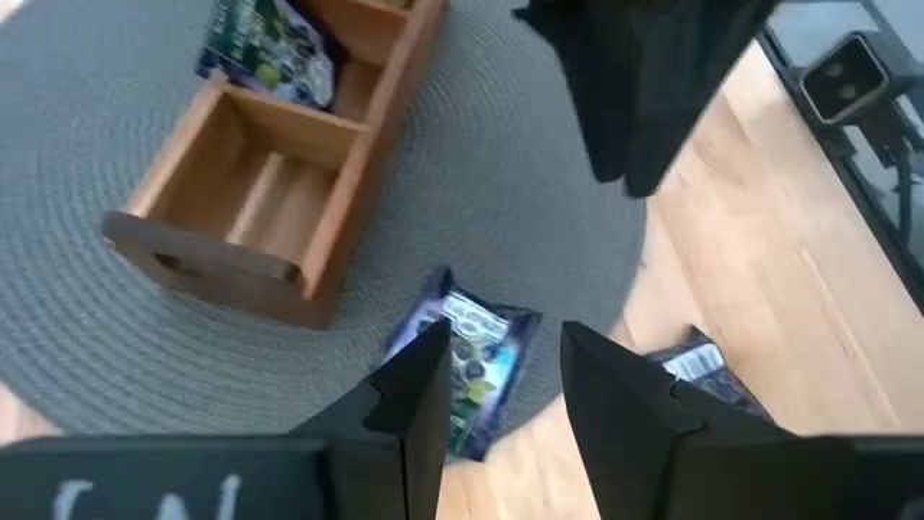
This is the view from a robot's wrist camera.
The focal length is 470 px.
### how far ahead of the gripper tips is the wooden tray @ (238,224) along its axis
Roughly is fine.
12cm

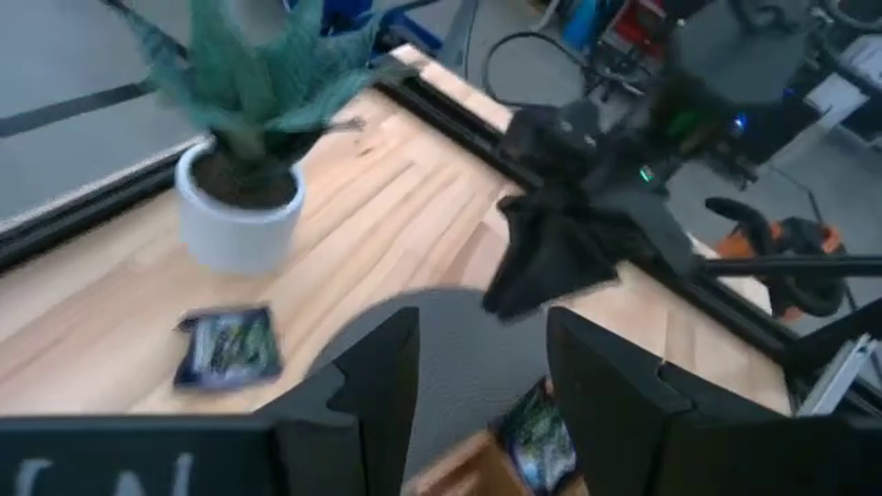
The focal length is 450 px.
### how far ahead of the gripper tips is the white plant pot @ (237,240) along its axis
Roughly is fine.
23cm

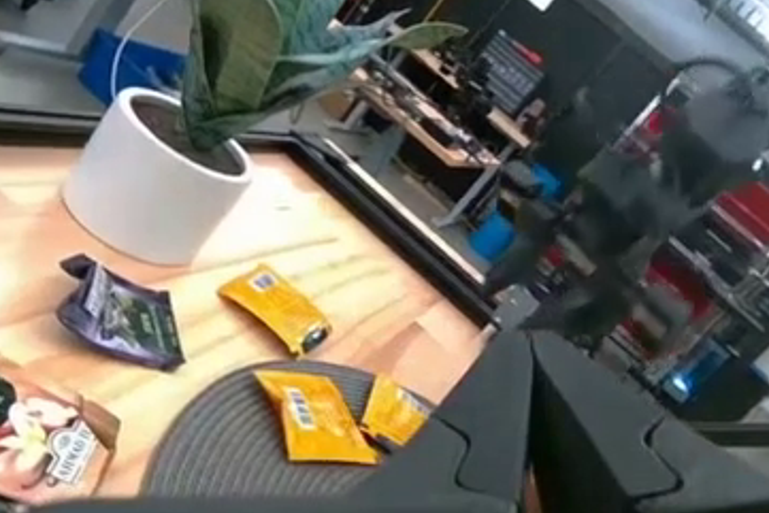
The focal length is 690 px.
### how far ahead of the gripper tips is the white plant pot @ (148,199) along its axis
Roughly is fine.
30cm

